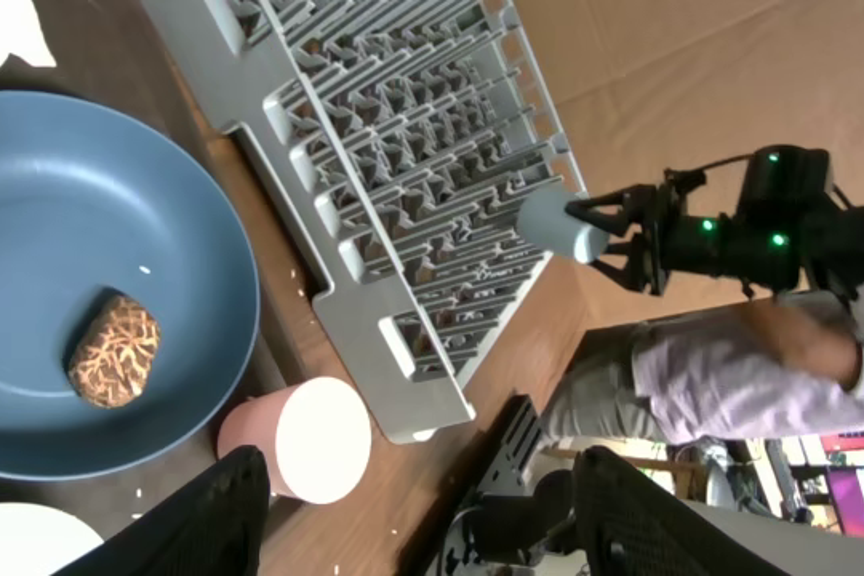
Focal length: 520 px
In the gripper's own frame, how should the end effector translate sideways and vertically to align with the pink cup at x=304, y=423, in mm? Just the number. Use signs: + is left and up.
72, -139
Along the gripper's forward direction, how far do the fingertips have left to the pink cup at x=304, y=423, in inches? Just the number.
6.9
